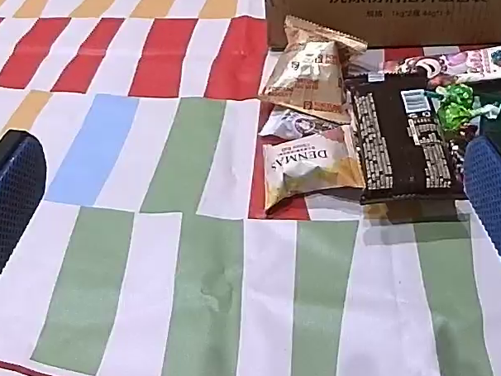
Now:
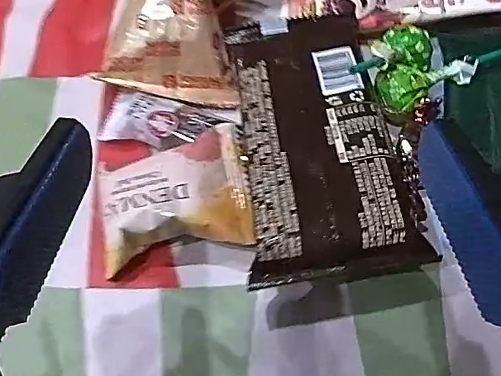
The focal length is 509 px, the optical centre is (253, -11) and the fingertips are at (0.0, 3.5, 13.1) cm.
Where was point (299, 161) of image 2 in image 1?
[392, 144]
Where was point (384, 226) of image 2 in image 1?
[438, 177]
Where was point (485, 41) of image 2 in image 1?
out of view
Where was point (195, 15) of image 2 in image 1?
[329, 64]
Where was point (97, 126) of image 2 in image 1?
[257, 127]
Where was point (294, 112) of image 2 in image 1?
[389, 120]
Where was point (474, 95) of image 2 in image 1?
[499, 126]
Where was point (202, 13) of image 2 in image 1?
[333, 64]
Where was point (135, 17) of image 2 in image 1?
[289, 63]
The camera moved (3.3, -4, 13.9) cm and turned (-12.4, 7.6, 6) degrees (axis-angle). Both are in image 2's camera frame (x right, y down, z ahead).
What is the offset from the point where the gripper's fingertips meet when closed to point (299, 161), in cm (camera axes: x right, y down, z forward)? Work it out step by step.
In image 1: (392, 144)
Lens distortion: significant, but it mostly cancels in the depth
With the camera's turn undone = (392, 144) rotated by (12.4, -7.6, -6) degrees = (326, 16)
Disparity in y = 16 - 161 = -145 px
Pixels from centre = 16 - (-11) = 27 px
Depth = (focal length × move down - pixels from centre × move ahead) / disparity = (509 × (-4) - 27 × 13.9) / (-145) = (-2036 - 375.3) / (-145) = -2411.3 / (-145) = 16.6 cm
Right of the camera ≈ 1.6 cm
Down from the camera ≈ 5.9 cm
Offset = (right, down, depth) - fingertips = (1.6, 5.9, 16.6) - (0.0, 3.5, 13.1) = (1.6, 2.4, 3.5) cm
Between the fingers? no
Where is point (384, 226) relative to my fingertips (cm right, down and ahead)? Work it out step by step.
In image 1: (438, 177)
Lens distortion: significant, but it mostly cancels in the depth
With the camera's turn undone = (438, 177) rotated by (12.4, -7.6, -6) degrees = (369, 40)
Disparity in y = 40 - 226 = -186 px
Pixels from centre = 40 - (-11) = 51 px
Depth = (focal length × move down - pixels from centre × move ahead) / disparity = (509 × (-4) - 51 × 13.9) / (-186) = (-2036 - 708.9) / (-186) = -2744.9 / (-186) = 14.8 cm
Right of the camera ≈ 4.2 cm
Down from the camera ≈ 7.7 cm
Offset = (right, down, depth) - fingertips = (4.2, 7.7, 14.8) - (0.0, 3.5, 13.1) = (4.2, 4.2, 1.7) cm
Between the fingers? no
